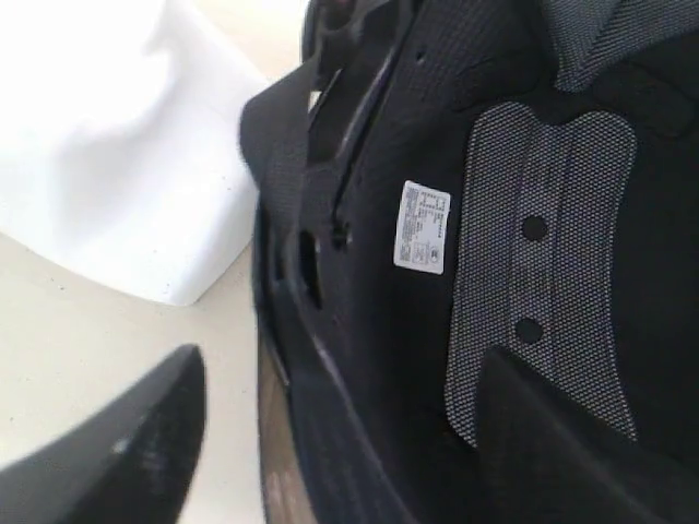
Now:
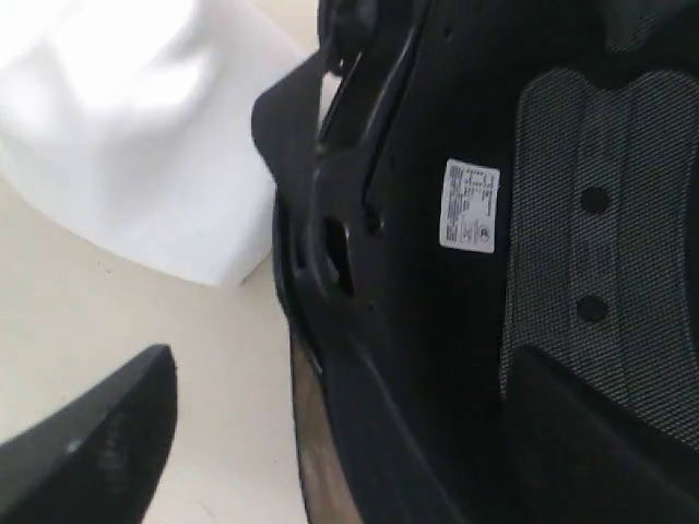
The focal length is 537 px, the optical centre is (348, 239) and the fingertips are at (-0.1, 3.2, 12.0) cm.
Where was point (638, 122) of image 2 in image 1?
[576, 158]
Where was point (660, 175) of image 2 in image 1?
[592, 207]
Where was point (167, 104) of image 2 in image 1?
[127, 117]
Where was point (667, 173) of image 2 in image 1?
[599, 206]
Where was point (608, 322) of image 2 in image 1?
[543, 344]
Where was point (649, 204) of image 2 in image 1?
[581, 234]
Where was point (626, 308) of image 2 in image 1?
[559, 330]
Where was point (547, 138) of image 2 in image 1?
[495, 166]
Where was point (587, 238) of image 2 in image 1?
[526, 263]
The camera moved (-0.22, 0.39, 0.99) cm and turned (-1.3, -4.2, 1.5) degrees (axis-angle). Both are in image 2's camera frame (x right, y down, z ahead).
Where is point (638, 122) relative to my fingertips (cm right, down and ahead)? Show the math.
Match in image 1: (576, 158)
Lens distortion: small, but the point shifts too little to triangulate reliably
Depth ≈ 23.8 cm
Right of the camera ≈ 12.7 cm
Down from the camera ≈ -5.1 cm
From the fingertips = (right, down, depth) - fingertips = (12.7, -5.1, 23.8) - (-0.1, 3.2, 12.0) = (12.8, -8.3, 11.8) cm
Between the fingers? no
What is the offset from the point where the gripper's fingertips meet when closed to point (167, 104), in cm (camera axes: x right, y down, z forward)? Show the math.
Match in image 1: (127, 117)
Lens distortion: small
Without the rotation = (127, 117) rotated by (1.3, 4.2, -1.5) degrees = (168, 113)
Disparity in y = 113 - 104 = 9 px, too small to triangulate
Depth ≈ 23.6 cm
Right of the camera = (x - centre x) × depth / focal length = (167 - 348) × 23.6 / 537 = -8.0 cm
Down from the camera = (y - centre y) × depth / focal length = (104 - 239) × 23.6 / 537 = -5.9 cm
From the fingertips = (right, down, depth) - fingertips = (-8.0, -5.9, 23.6) - (-0.1, 3.2, 12.0) = (-7.9, -9.1, 11.6) cm
Between the fingers? no
